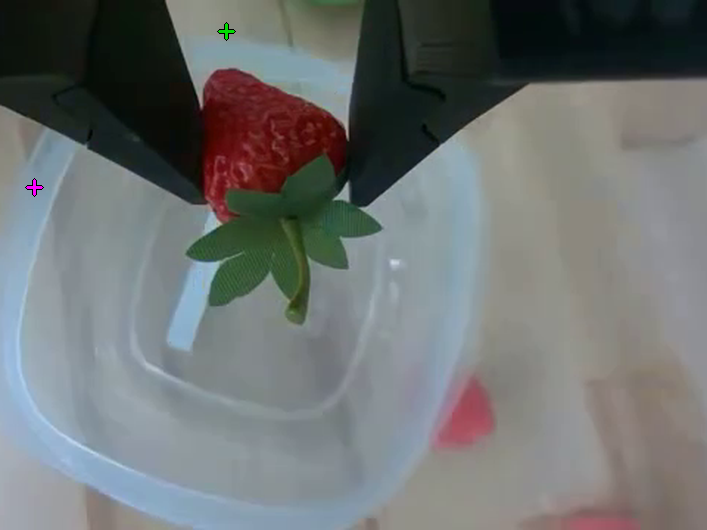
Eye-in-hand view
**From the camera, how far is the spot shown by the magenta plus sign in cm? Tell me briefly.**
Somewhere near 21.8 cm.

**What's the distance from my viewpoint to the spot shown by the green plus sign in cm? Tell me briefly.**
It's roughly 23.0 cm from the lens.

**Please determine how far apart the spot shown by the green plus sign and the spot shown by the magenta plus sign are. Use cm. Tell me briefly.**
It's about 12.0 cm.

